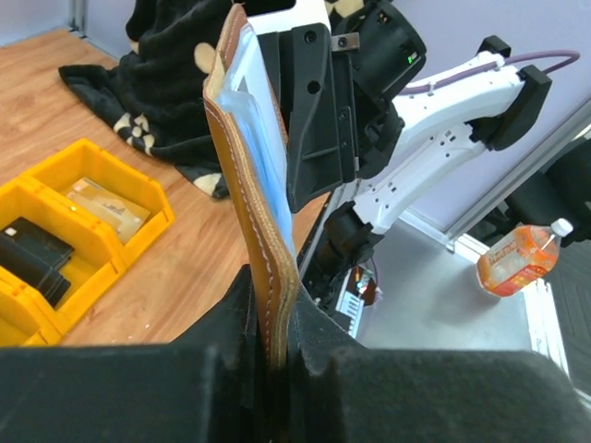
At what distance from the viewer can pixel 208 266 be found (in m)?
0.628

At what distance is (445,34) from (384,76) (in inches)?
19.47

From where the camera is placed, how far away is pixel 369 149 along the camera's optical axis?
0.376 meters

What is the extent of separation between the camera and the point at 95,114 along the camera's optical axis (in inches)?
29.02

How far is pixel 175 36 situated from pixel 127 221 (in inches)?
12.04

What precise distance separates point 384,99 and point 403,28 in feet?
0.186

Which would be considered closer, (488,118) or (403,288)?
(488,118)

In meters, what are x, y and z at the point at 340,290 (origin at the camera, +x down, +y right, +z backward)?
(0.123, 0.079, -0.716)

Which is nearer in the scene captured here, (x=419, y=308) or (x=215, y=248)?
(x=215, y=248)

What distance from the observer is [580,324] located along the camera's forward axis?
8.157 ft

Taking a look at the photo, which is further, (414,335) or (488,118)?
(414,335)

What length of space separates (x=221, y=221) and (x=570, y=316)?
2.625 m

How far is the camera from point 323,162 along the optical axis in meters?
0.258

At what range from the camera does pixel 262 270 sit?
95mm

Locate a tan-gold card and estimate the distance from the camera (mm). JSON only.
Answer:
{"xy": [104, 206], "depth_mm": 593}

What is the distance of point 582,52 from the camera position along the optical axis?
67.4cm

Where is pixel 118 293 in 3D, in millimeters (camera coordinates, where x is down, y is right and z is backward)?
(99, -245, -539)

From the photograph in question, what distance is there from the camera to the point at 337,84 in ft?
0.882
